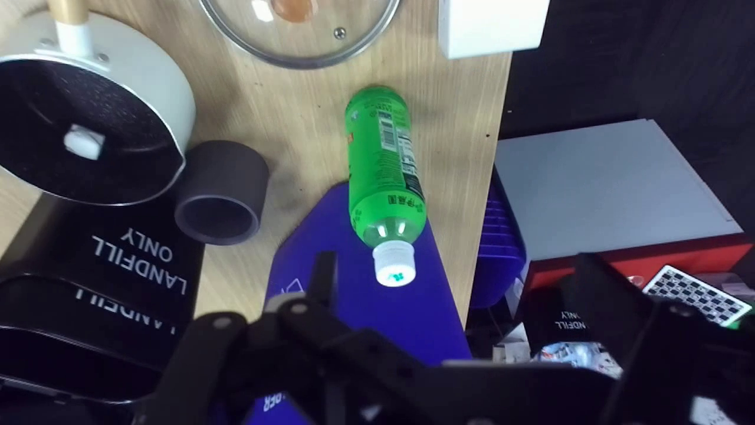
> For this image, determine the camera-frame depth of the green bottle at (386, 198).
roughly 13.4in
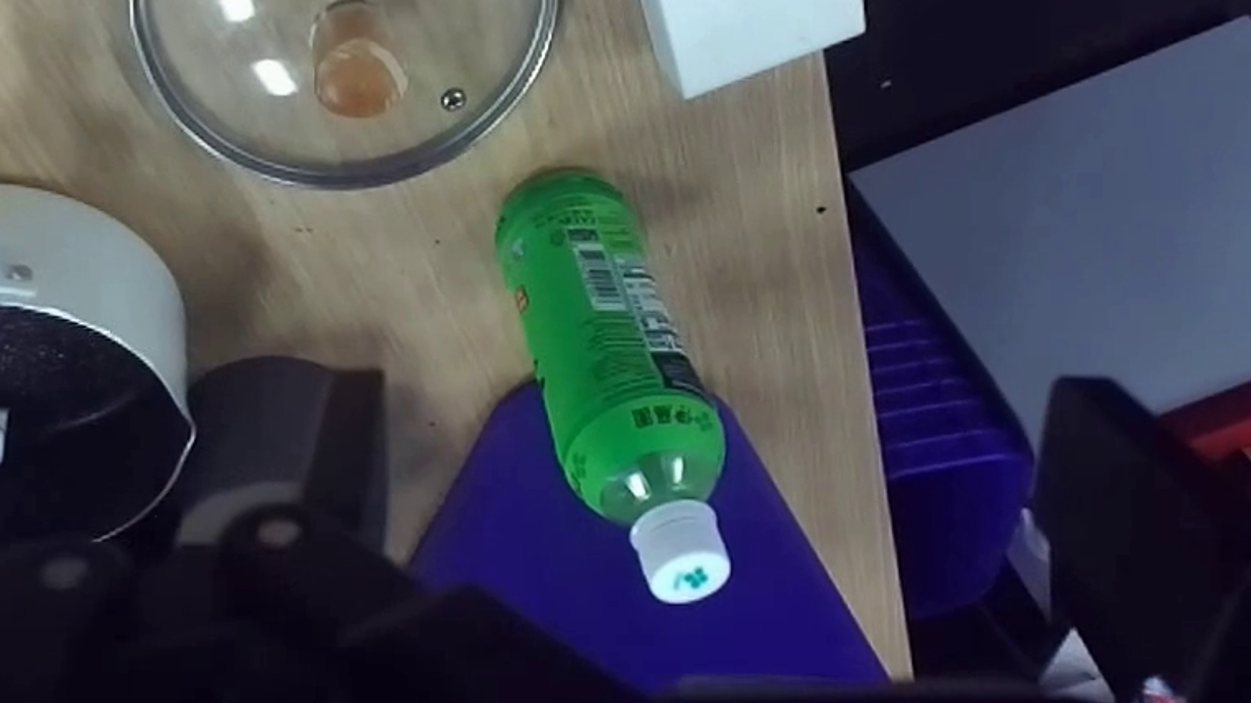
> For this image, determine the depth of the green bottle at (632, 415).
roughly 17.8in
